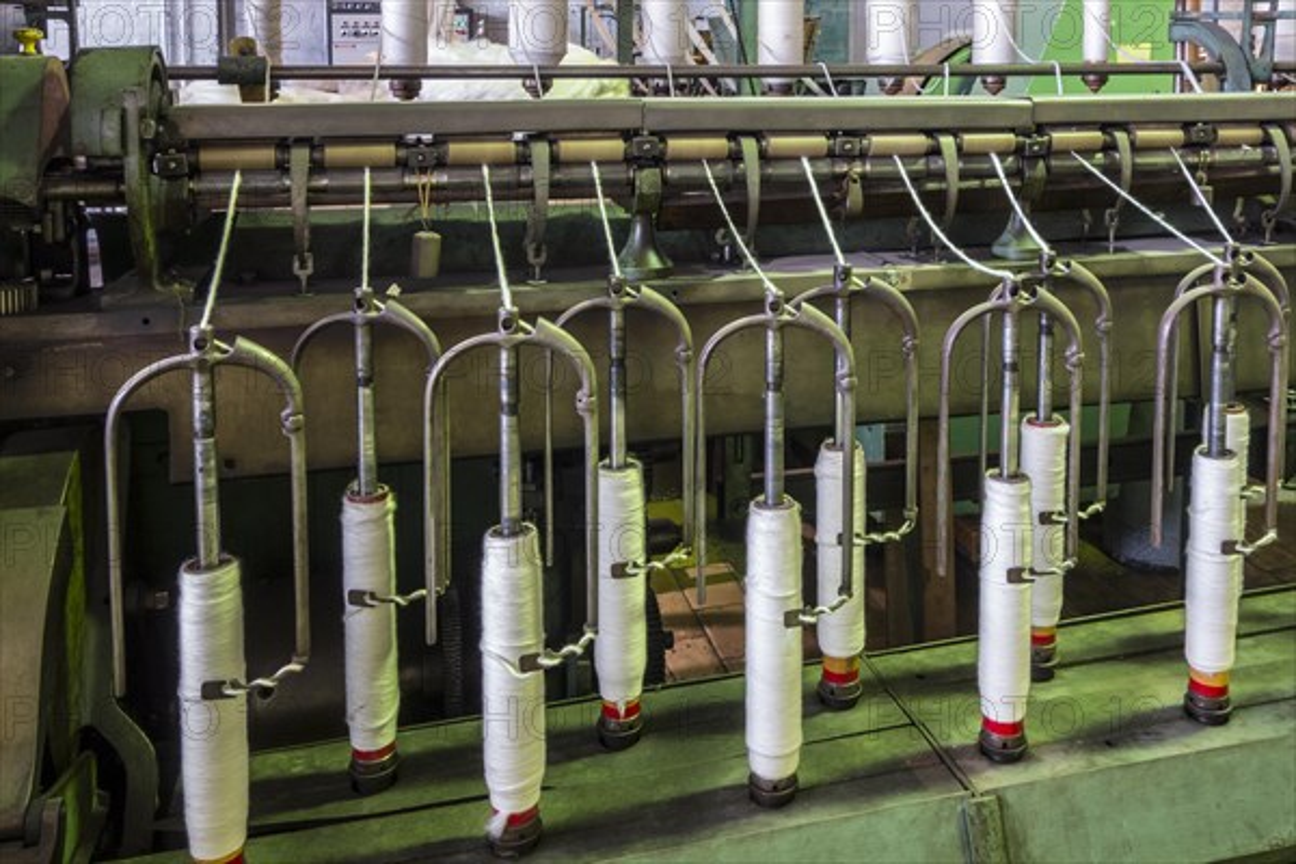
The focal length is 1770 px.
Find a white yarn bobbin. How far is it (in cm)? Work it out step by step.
Pixel: (504, 677)
Edges: (500, 834), (513, 536)
Size in pixels = sqrt((513 - 500)^2 + (834 - 536)^2) = 298 px
Actual size: about 36.3 cm
Distance = focal length * actual size / size in pixels = 1770 * 36.3 / 298 = 215.6 cm
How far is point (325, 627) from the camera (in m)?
2.657
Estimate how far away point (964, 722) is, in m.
2.497
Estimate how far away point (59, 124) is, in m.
2.258
